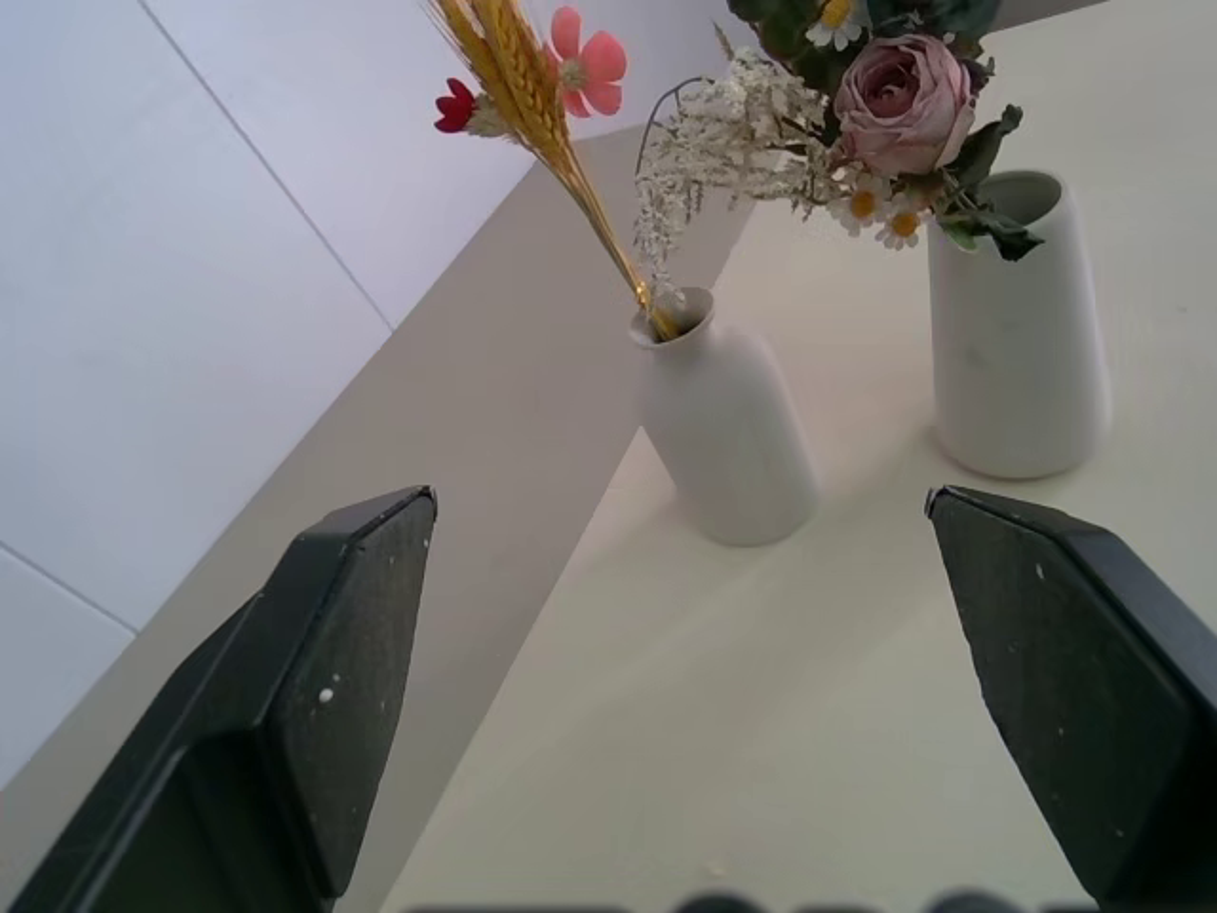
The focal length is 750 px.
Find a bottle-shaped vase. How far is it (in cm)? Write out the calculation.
Pixel: (723, 434)
Endpoints: (659, 452), (785, 386)
Size in the image = sqrt((785 - 659)**2 + (452 - 386)**2) = 142 px
True size ~ 7.6 cm
Depth = focal length * true size / size in the image = 750 * 7.6 / 142 = 40.1 cm
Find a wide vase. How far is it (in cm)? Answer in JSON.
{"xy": [1018, 330], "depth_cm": 31.9}
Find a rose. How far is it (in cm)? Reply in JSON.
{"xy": [907, 99], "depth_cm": 22.2}
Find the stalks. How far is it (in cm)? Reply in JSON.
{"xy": [527, 90], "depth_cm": 31.3}
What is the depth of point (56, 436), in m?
0.59
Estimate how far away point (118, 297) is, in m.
0.62
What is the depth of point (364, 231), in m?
0.81
